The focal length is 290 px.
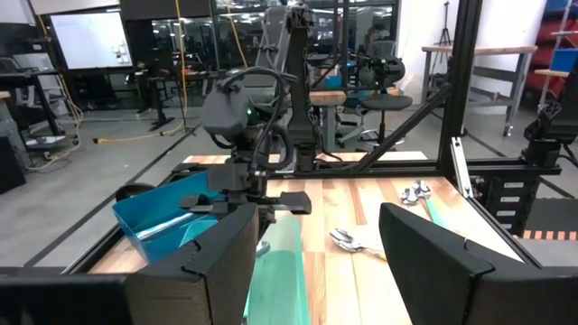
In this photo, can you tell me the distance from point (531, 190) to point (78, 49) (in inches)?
207.50

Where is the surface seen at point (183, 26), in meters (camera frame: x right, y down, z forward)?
(-1.558, -1.998, 4.181)

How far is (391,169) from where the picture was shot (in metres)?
0.775

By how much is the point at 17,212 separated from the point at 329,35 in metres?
3.242

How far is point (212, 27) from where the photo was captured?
4190 millimetres

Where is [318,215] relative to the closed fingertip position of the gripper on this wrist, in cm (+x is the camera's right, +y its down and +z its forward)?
(4.5, 8.6, 50.9)

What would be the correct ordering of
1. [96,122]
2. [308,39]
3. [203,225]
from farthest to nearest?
[96,122], [308,39], [203,225]

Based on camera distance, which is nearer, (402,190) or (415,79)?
(402,190)

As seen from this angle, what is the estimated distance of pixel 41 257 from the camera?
1796 mm

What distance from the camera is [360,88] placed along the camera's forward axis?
2.289 metres

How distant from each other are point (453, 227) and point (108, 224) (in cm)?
226.6

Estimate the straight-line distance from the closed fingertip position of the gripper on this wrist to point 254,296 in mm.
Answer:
369

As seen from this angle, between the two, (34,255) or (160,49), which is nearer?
(34,255)

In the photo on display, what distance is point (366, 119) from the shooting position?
3.685 m

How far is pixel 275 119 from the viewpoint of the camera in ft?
1.331

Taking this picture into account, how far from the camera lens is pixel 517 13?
3275mm

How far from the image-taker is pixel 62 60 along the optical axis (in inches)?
162.97

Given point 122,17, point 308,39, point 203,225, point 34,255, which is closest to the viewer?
point 203,225

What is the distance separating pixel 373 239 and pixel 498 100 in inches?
148.62

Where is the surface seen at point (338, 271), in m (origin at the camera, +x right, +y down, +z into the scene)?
(0.074, 0.169, 0.466)

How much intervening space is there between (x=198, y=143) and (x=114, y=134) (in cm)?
146.6

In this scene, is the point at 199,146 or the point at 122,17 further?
the point at 122,17

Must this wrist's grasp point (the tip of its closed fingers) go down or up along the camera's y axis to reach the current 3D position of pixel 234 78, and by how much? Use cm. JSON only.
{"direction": "up", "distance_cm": 12.9}

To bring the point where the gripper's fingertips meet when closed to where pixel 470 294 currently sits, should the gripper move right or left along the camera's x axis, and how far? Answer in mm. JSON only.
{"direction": "right", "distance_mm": 27}

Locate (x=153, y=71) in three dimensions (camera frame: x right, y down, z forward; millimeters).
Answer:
(-1780, -1208, 3749)

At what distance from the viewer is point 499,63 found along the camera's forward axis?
11.246ft

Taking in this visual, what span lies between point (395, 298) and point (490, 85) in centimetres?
403.0
